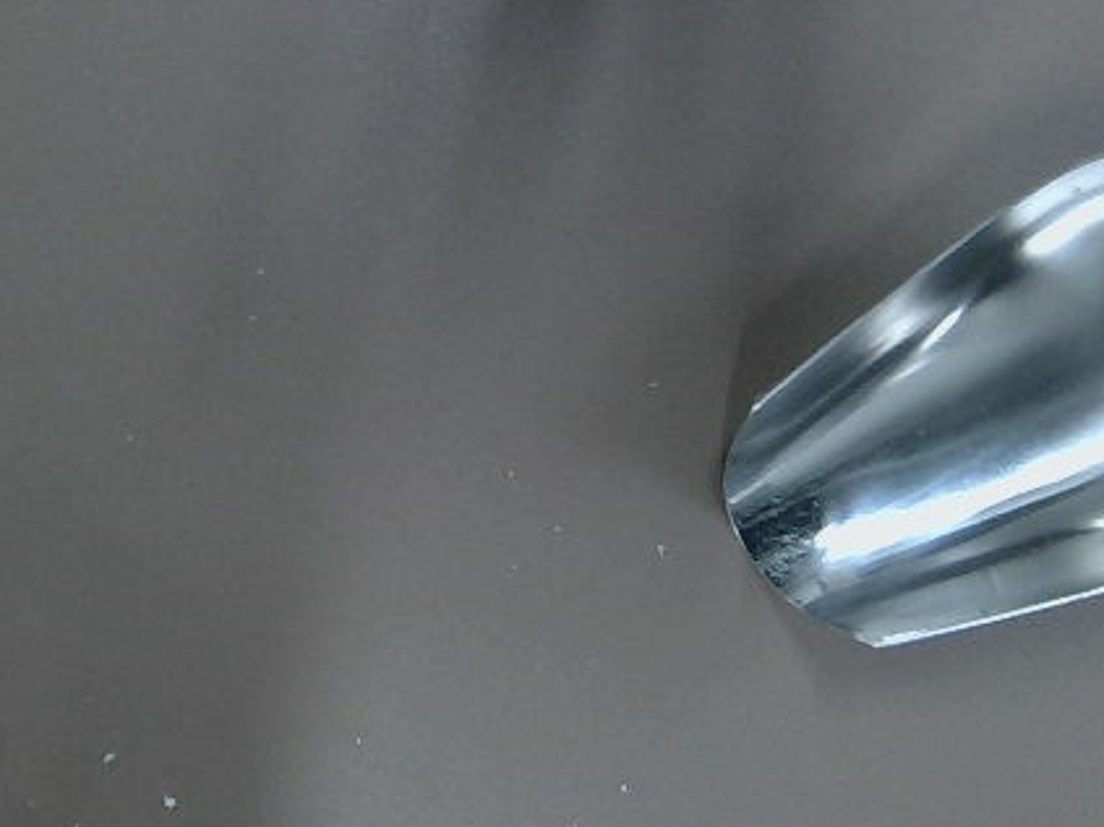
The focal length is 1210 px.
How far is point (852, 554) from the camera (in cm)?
30.0
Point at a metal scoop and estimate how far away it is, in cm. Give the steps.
Pixel: (1013, 468)
Edge pixels: (962, 242), (1059, 605)
Size in pixels = sqrt((1059 - 962)^2 + (605 - 242)^2) = 376 px
Real size: about 9.3 cm
Depth = focal length * real size / size in pixels = 1210 * 9.3 / 376 = 29.9 cm
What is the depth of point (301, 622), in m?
0.313
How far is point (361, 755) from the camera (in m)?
0.314
